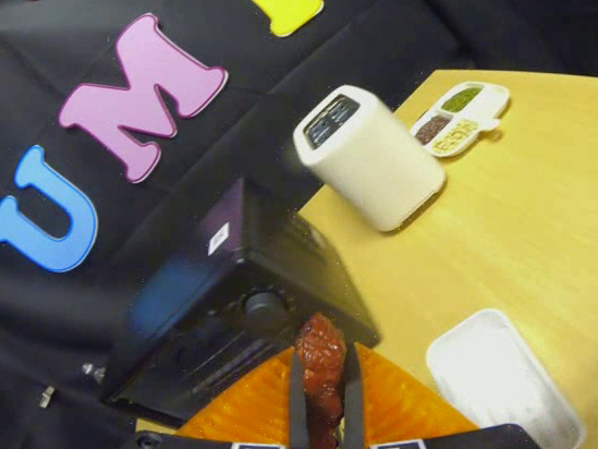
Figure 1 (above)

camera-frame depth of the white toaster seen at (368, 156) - 397 mm
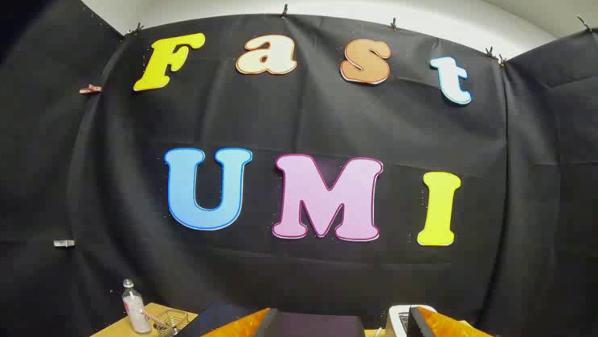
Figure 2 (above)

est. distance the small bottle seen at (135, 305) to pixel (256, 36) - 1186 mm
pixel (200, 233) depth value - 829 mm
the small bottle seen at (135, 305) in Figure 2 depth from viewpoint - 531 mm
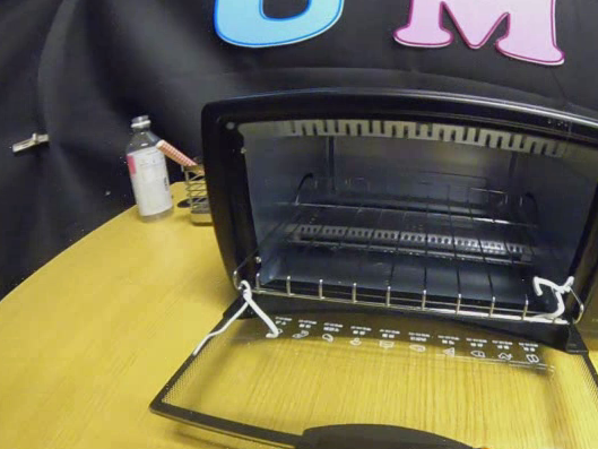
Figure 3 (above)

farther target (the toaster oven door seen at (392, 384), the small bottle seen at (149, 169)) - The small bottle
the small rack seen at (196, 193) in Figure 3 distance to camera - 575 mm
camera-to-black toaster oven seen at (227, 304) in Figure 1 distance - 292 mm
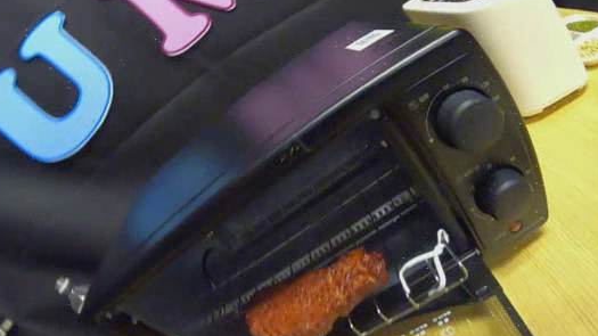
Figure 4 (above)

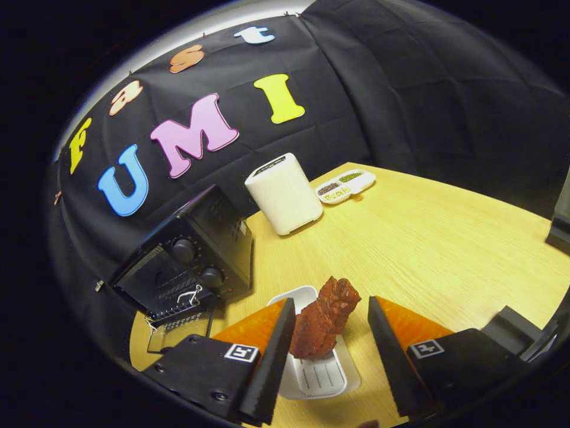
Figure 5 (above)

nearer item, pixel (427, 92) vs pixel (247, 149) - Pixel (427, 92)
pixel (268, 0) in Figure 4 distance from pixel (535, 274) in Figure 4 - 699 mm
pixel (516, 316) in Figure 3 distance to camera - 219 mm
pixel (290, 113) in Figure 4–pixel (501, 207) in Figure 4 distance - 136 mm
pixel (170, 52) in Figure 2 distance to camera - 990 mm
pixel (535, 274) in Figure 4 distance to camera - 222 mm
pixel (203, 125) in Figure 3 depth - 231 mm
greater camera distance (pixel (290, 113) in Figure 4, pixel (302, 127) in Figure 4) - Pixel (290, 113) in Figure 4
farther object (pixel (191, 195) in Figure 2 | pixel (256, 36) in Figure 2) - Pixel (256, 36) in Figure 2
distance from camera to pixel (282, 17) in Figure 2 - 1015 mm
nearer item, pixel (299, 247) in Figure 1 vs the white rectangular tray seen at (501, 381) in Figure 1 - The white rectangular tray seen at (501, 381) in Figure 1
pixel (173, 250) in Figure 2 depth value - 814 mm
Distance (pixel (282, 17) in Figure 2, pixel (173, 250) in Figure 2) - 1170 mm
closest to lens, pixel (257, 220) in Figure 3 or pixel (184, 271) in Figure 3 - Pixel (257, 220) in Figure 3
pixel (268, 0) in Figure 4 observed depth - 681 mm
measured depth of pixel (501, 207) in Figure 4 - 193 mm
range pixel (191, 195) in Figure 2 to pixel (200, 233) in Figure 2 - 146 mm
